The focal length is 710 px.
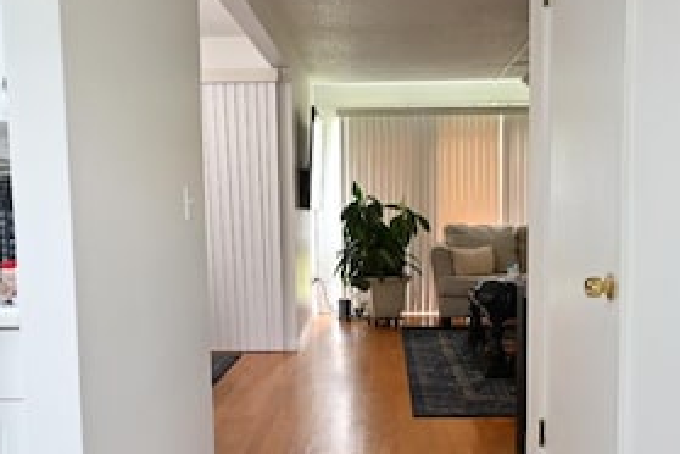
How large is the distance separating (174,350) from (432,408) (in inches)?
73.6

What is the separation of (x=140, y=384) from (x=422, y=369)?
9.85ft

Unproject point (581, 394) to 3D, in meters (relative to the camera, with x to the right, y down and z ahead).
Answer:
(0.65, 0.45, 1.88)

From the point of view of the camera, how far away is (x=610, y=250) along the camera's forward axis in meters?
1.65

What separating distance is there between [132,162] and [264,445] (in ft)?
5.75

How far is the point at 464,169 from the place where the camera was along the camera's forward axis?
7234 mm

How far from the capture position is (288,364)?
4.85m

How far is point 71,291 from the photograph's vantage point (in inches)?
57.9

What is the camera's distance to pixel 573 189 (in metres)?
1.97

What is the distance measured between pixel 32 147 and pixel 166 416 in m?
0.96

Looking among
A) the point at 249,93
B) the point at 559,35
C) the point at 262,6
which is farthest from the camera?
the point at 249,93

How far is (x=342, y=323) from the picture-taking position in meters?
6.75

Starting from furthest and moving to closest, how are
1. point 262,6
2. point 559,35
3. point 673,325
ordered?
1. point 262,6
2. point 559,35
3. point 673,325

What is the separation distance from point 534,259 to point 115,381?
1451 millimetres

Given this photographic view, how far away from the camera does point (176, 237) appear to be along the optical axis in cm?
229

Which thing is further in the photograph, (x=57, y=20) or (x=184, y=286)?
(x=184, y=286)

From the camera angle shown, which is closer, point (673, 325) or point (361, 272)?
point (673, 325)

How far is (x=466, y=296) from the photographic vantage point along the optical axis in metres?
6.26

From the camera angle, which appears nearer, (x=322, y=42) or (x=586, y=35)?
(x=586, y=35)

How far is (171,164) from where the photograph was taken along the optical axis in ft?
7.39

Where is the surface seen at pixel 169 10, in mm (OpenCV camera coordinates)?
(-528, -658, 2294)

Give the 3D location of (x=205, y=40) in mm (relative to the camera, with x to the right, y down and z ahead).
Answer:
(-956, -1310, 5269)

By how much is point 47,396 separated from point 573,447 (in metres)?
1.38
